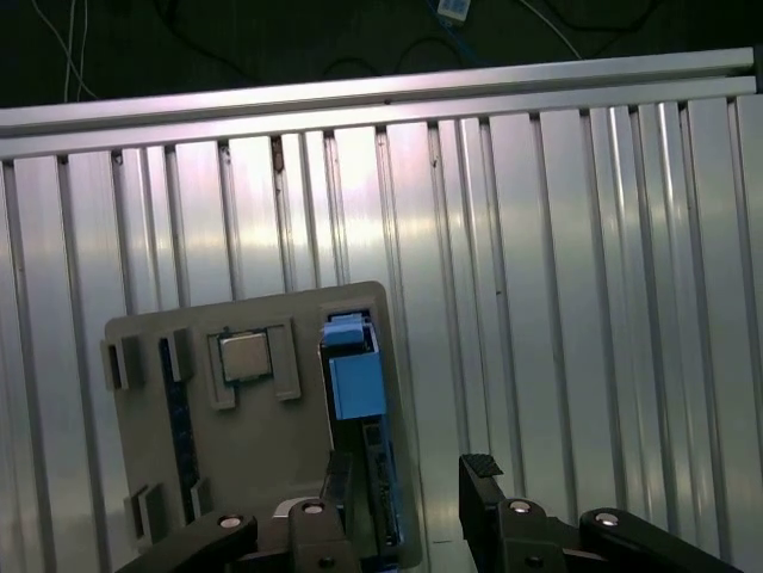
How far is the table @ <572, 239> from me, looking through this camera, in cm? Somewhere near 36.7 centimetres.
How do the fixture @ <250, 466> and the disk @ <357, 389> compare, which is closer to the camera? The disk is in front.
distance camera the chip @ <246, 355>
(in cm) It's roughly 33.8 centimetres from the lens.
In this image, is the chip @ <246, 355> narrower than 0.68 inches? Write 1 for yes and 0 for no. 0
